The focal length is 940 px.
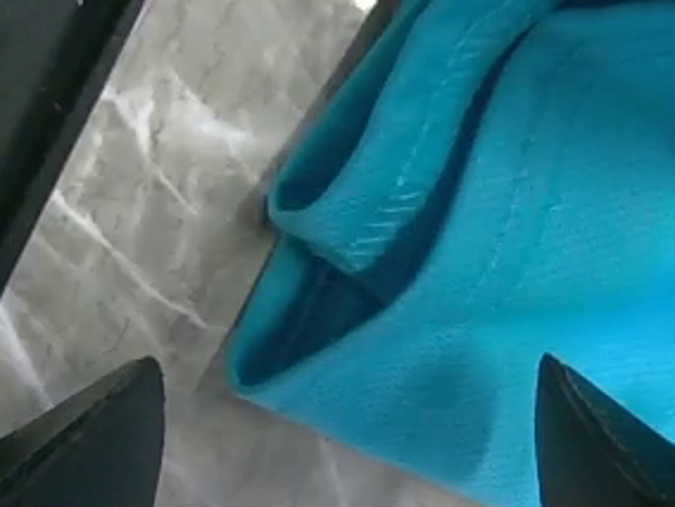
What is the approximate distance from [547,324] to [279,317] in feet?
0.150

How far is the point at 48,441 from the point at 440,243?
0.067m

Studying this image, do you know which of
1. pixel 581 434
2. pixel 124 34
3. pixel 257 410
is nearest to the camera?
pixel 581 434

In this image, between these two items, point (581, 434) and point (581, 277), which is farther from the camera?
point (581, 277)

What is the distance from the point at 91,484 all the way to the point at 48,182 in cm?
5.4

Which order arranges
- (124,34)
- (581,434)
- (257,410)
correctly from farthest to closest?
(257,410) > (124,34) > (581,434)

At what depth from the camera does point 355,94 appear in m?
0.144

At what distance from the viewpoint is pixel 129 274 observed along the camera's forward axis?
15.5 centimetres

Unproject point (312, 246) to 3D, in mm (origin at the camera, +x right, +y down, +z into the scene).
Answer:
(-4, -1, 147)

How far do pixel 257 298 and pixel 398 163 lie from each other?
35mm

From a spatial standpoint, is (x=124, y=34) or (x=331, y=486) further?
(x=331, y=486)

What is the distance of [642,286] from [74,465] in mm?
100

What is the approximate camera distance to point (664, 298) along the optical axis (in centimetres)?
16.2

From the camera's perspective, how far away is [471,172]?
144 millimetres

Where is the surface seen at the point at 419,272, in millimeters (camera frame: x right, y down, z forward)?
(13, 3, 148)

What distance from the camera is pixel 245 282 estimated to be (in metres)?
0.159

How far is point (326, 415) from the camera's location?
0.518ft

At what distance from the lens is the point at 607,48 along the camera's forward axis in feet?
0.456

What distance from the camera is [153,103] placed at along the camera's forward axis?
149mm

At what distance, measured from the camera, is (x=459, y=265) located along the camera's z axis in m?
0.148

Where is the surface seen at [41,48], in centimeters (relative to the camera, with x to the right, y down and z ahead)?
(-4.4, -3.1, 14.2)

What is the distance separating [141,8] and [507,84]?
0.057 m

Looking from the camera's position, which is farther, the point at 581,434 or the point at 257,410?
the point at 257,410
